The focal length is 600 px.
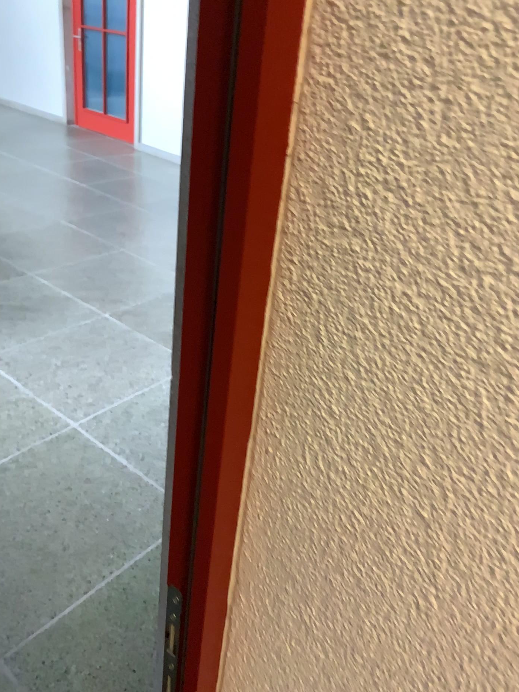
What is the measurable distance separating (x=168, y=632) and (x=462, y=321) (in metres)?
0.49

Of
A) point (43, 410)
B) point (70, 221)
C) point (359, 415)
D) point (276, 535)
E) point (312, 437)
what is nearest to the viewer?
point (359, 415)

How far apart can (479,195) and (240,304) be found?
14cm

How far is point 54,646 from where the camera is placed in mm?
1602

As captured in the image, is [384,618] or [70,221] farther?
[70,221]

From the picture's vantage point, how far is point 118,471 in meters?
2.20

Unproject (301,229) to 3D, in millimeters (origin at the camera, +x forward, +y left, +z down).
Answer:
(334, -24, -65)

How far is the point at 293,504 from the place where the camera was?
0.42m

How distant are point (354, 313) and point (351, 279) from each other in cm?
2

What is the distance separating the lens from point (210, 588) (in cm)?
48

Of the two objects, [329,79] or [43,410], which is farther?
[43,410]

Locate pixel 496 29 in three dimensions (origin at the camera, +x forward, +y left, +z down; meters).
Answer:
(0.24, -0.09, -0.13)

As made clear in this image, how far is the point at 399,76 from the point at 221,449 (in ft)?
0.86

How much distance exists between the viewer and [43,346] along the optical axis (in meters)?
2.89

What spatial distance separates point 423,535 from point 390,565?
0.04m

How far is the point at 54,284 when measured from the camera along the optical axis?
3478mm

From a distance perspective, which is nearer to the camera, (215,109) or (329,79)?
(329,79)

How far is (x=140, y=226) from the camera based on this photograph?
4445 mm

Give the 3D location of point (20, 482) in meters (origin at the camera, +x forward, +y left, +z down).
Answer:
(2.10, 0.84, 0.48)

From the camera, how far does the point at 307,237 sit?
33cm

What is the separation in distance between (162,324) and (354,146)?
301 centimetres

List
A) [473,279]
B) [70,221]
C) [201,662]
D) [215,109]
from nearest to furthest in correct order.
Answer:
1. [473,279]
2. [215,109]
3. [201,662]
4. [70,221]

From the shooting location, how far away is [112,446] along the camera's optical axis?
2.31 meters
